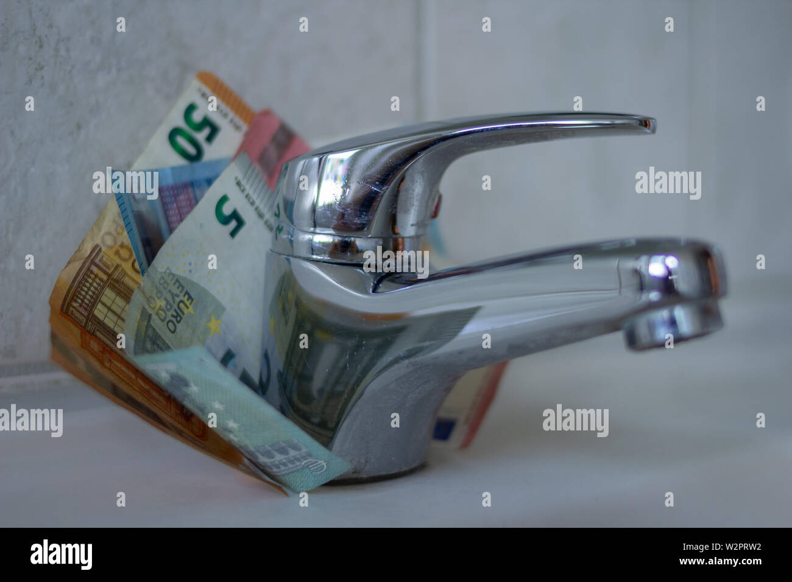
**Find the true width of the faucet lever handle at (403, 179). (Unit: millimetres) Format: JSON**
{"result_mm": 39}

**Figure out the length of the faucet lever handle at (403, 179). (Unit: millimetres) Format: JSON**
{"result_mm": 128}

